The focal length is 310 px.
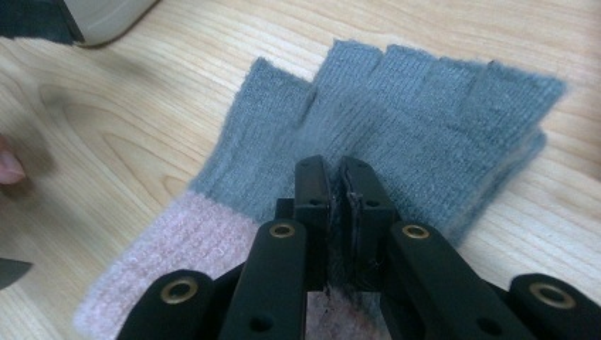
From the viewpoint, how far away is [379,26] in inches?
6.72

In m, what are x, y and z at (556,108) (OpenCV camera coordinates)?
(0.115, -0.027, 0.137)

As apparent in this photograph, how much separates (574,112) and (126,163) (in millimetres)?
214

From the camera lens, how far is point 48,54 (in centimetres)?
20.2

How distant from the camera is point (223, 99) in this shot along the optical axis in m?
0.166

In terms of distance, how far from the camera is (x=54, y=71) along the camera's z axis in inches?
7.67

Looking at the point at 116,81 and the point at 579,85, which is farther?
the point at 116,81

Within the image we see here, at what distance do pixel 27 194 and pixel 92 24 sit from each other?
0.340 ft

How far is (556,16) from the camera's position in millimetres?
156

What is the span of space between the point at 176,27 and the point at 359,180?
0.173 metres

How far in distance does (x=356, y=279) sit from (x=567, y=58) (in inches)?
6.11

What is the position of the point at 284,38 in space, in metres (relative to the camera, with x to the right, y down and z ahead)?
(-0.009, -0.075, 0.177)

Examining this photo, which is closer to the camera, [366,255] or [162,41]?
[366,255]

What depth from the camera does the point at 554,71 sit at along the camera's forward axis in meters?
0.144

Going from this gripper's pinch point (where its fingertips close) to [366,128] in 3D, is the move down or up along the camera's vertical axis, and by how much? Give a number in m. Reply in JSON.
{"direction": "up", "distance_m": 0.021}

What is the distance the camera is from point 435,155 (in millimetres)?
96

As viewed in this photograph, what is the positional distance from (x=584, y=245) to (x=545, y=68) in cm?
8.3

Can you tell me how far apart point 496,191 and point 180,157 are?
0.142 meters

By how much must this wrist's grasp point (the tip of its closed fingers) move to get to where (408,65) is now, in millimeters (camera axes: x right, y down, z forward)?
(31, -45, 1)

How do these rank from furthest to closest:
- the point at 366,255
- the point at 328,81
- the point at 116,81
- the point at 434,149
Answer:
the point at 116,81
the point at 328,81
the point at 434,149
the point at 366,255

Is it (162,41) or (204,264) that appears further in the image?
(162,41)

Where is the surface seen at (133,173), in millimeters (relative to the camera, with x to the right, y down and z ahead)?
(-84, 2, 156)

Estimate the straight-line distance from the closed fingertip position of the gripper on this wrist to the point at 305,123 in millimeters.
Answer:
25

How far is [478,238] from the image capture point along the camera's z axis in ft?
0.389

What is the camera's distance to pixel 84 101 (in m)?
0.181

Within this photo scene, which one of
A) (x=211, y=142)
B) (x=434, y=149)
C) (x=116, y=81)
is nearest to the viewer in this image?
(x=434, y=149)

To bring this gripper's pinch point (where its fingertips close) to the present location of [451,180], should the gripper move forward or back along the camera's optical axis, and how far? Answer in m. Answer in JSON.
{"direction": "back", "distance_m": 0.020}
